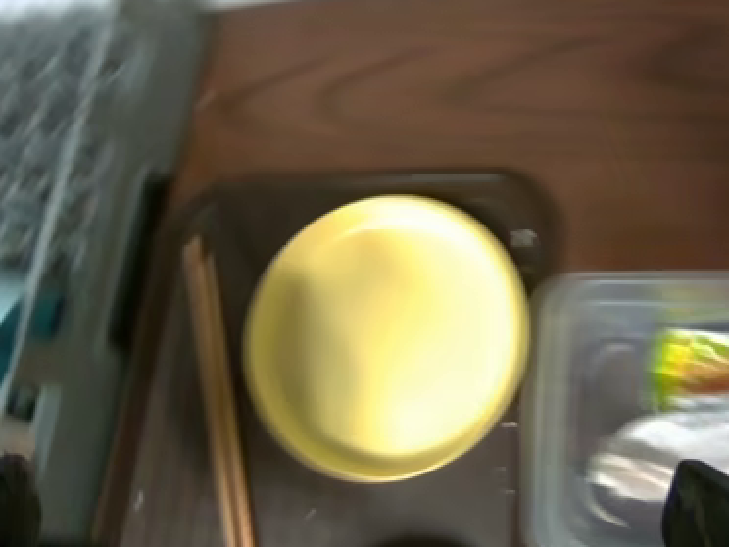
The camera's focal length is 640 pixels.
**Question:** Is the point at 594,153 further back in the scene than the point at 165,324?
**Answer:** No.

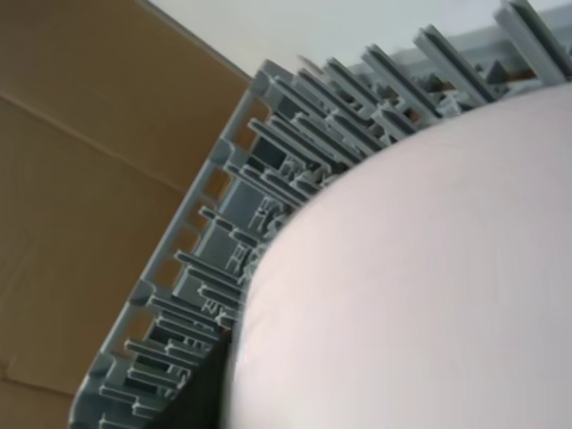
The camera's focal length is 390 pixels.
**Question:** Is the point at 58,252 further back in the scene than the point at 228,281?
**Answer:** Yes.

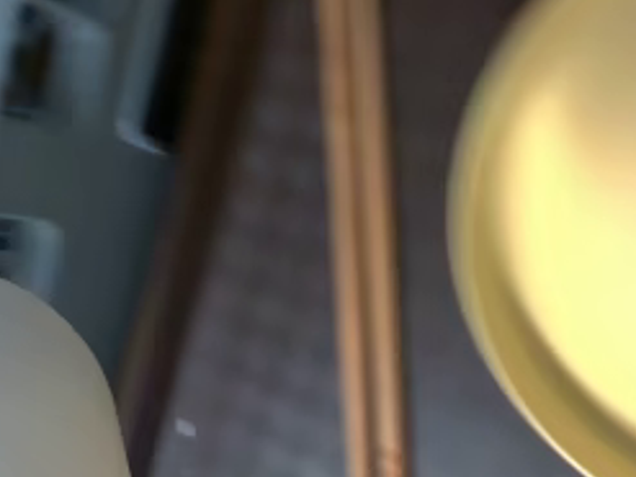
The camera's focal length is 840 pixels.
**Question:** Is the point at 480,158 further back in the scene than the point at 137,310?
**Answer:** No.

